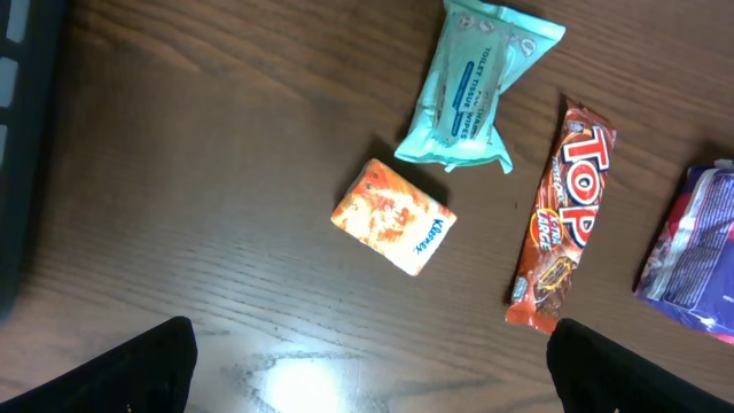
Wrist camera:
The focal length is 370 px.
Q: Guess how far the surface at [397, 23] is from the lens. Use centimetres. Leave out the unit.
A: 27.5
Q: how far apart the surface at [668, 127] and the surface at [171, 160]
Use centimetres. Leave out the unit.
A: 39.5
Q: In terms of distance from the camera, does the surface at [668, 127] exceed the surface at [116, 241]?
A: Yes.
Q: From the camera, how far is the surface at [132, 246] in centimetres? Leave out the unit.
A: 26.7
